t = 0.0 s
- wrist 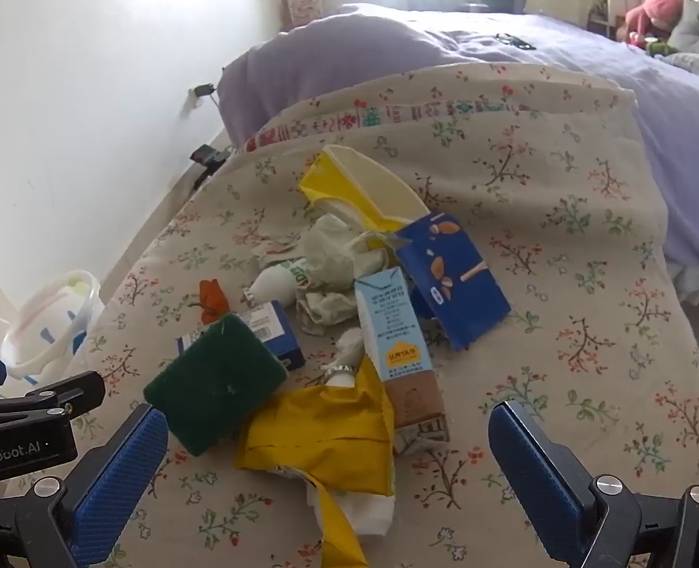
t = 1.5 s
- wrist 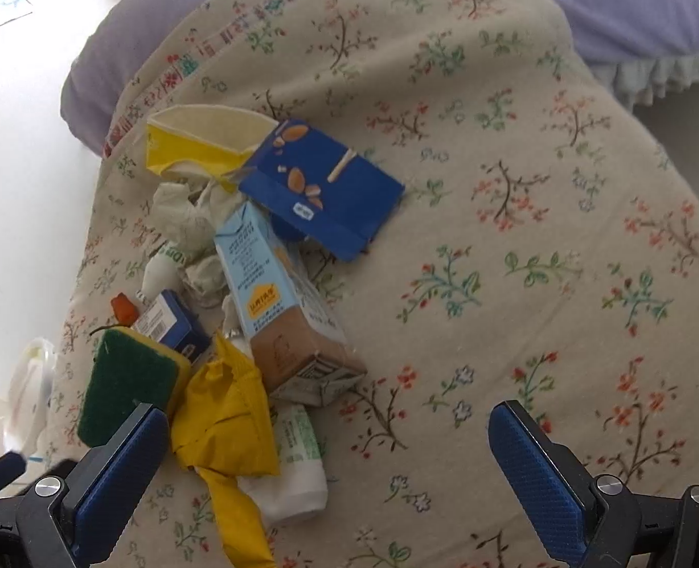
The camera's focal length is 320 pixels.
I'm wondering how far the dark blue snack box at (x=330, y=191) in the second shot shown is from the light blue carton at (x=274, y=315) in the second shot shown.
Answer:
10.0 centimetres
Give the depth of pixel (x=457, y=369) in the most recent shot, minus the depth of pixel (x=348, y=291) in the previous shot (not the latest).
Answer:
-10.0 centimetres
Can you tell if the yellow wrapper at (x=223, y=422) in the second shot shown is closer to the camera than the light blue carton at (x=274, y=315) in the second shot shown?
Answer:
yes
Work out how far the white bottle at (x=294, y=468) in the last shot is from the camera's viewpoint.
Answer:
15.3 centimetres
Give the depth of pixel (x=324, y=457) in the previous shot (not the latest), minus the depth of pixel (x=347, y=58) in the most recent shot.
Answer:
-8.7 centimetres
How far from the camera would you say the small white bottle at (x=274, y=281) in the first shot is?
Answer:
29.0 centimetres
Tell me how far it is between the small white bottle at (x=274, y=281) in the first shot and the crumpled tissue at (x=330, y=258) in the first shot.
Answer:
6.3 centimetres
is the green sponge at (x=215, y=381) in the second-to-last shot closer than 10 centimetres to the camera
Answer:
no
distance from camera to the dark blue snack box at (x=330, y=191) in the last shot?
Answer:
22.6 centimetres
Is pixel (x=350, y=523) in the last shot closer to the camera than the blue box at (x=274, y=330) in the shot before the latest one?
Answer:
yes
